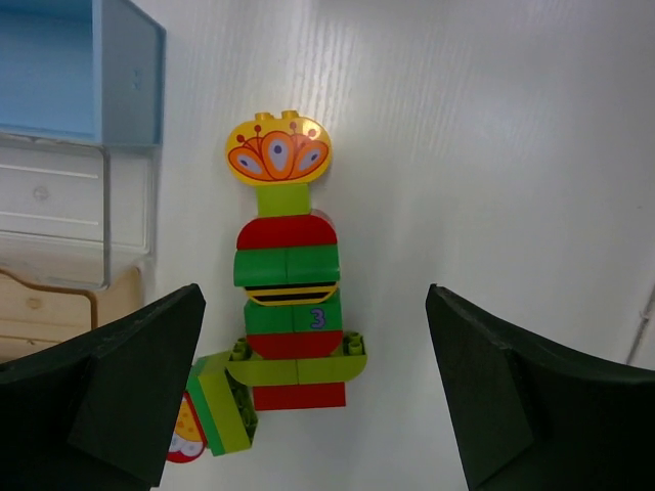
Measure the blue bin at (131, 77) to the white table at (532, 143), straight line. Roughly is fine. Roughly 249 mm.
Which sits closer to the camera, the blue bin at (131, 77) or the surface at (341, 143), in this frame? The blue bin at (131, 77), it seems.
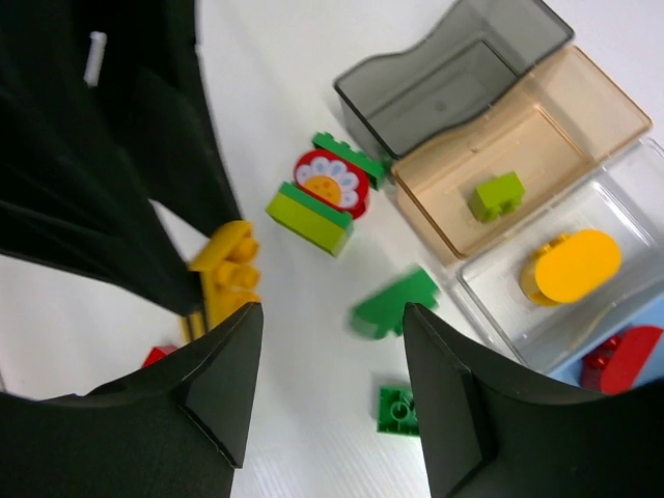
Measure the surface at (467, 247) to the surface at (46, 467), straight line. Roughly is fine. Roughly 316 mm.
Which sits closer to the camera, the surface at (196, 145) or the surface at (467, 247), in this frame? The surface at (196, 145), it seems.
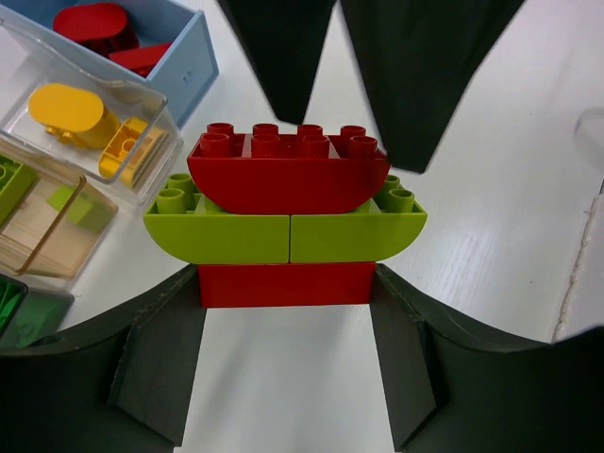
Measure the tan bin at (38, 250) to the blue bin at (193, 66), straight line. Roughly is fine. Roughly 189 mm.
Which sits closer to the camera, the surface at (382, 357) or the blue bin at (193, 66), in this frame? The surface at (382, 357), it seems.
